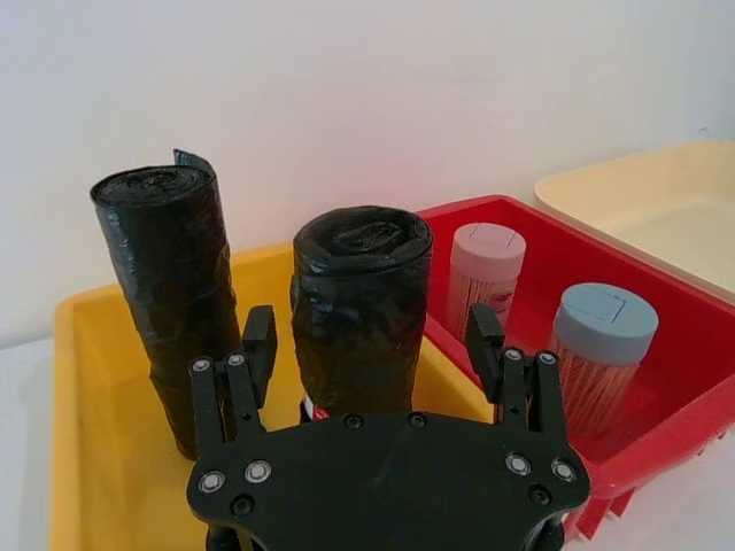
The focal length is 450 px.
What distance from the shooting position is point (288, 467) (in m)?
0.11

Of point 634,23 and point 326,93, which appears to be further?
point 634,23

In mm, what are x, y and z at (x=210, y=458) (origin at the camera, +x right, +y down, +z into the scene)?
(-39, 46, 113)

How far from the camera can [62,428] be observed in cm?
22.7

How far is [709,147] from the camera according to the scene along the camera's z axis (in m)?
0.63

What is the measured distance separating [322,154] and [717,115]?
2.163 feet

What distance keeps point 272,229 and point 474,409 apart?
25.2 cm

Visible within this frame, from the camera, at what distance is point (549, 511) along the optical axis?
101 millimetres

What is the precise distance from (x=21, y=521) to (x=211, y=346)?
5.57 inches

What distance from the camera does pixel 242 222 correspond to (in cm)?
39.1

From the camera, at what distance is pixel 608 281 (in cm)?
36.6

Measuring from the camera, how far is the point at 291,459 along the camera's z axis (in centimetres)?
11.3

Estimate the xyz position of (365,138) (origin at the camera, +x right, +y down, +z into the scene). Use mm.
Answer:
(0, -128, 416)

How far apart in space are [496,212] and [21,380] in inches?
16.72

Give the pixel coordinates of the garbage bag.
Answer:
(362,301)

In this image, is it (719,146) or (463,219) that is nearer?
(463,219)

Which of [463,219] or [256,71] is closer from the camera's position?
[256,71]

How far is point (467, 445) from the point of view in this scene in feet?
0.38

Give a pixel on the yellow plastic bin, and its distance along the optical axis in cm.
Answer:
(80, 392), 26.0 cm
